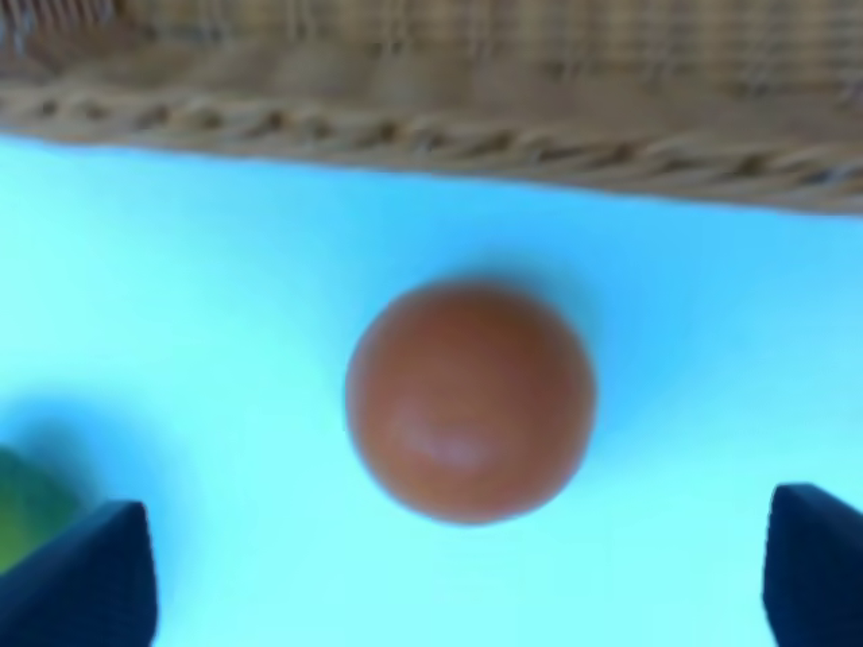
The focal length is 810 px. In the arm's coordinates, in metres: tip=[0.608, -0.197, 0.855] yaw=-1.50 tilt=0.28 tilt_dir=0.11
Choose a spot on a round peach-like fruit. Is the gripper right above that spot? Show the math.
Round peach-like fruit: pixel (471, 399)
Spot straight below the gripper: (453, 424)
Gap right in the picture ≈ 0.004 m
Gap up in the picture ≈ 0.006 m
Picture right, in the arm's axes = (cos(yaw), sin(yaw)) = (cos(-1.50), sin(-1.50)) = (0.071, -0.997)
Picture up, in the arm's axes = (-sin(yaw), cos(yaw)) = (0.997, 0.071)
Move = gap right × picture right + gap up × picture up = 0.004 × (0.071, -0.997) + 0.006 × (0.997, 0.071) = (0.006, -0.004) m
Target = tip + move = (0.608, -0.197) + (0.006, -0.004) = (0.614, -0.201) m
Distance to move = √(0.006² + (-0.004)²) = 0.007 m
Lined up (within 0.02 m)? 0.007 < 0.02, so yes
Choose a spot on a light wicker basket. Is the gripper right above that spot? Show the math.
Light wicker basket: pixel (432, 128)
Spot straight below the gripper: (453, 424)
Gap right in the picture ≈ -0.004 m
Gap up in the picture ≈ 0.066 m
Picture right, in the arm's axes = (cos(yaw), sin(yaw)) = (cos(-1.50), sin(-1.50)) = (0.071, -0.997)
Picture up, in the arm's axes = (-sin(yaw), cos(yaw)) = (0.997, 0.071)
Move = gap right × picture right + gap up × picture up = -0.004 × (0.071, -0.997) + 0.066 × (0.997, 0.071) = (0.066, 0.009) m
Target = tip + move = (0.608, -0.197) + (0.066, 0.009) = (0.674, -0.188) m
Distance to move = √(0.066² + 0.009²) = 0.067 m
Lined up (within 0.02 m)? 0.067 ≥ 0.02, so no
